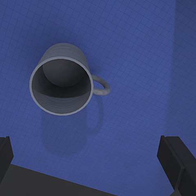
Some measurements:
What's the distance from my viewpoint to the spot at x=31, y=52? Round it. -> The z-distance from the camera to the spot at x=31, y=52 is 13 in.
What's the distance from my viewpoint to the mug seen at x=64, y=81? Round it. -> The z-distance from the camera to the mug seen at x=64, y=81 is 14 in.
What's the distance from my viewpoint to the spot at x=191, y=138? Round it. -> The z-distance from the camera to the spot at x=191, y=138 is 18 in.
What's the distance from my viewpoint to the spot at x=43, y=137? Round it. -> The z-distance from the camera to the spot at x=43, y=137 is 16 in.
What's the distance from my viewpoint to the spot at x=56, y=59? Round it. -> The z-distance from the camera to the spot at x=56, y=59 is 13 in.
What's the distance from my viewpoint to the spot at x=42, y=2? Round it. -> The z-distance from the camera to the spot at x=42, y=2 is 11 in.
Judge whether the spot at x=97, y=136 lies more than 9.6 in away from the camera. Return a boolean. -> true
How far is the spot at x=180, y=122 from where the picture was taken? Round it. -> Seen from the camera, the spot at x=180, y=122 lies at a depth of 17 in.
